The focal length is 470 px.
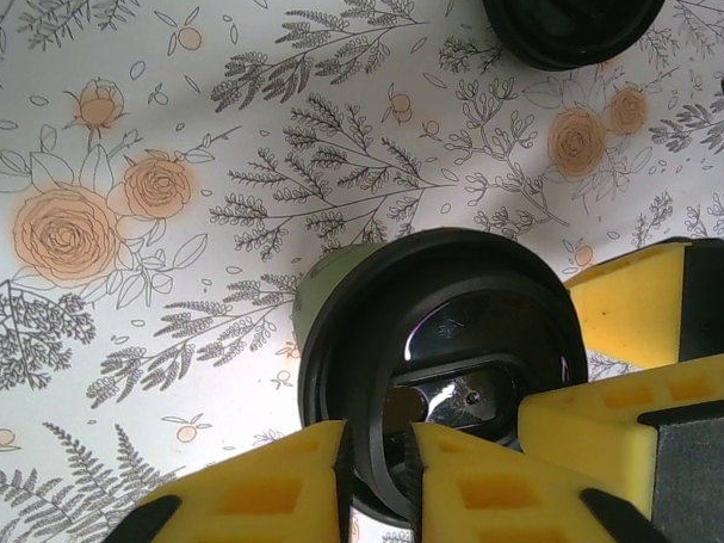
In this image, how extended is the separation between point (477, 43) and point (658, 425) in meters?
0.209

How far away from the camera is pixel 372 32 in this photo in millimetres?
222

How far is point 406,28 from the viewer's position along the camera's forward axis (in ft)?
0.741

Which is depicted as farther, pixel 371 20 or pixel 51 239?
pixel 371 20

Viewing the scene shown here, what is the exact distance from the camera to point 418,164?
0.777ft

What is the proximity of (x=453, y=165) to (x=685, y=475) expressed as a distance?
18.2 cm

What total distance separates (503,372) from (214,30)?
184 millimetres

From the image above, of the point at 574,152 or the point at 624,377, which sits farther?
the point at 574,152

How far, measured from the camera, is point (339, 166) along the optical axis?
226mm

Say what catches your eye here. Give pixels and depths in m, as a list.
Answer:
- black lid [445, 345]: 0.122 m

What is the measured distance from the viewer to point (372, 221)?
23.4 centimetres

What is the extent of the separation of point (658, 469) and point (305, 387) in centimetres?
8.2

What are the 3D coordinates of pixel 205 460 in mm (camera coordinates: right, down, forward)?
(-76, 92, 226)

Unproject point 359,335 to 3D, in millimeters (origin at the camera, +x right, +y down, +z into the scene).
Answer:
(-1, 17, 121)

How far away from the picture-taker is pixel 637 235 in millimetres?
283

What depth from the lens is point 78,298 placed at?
0.662ft

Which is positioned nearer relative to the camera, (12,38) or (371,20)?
(12,38)

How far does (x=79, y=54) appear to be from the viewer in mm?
190
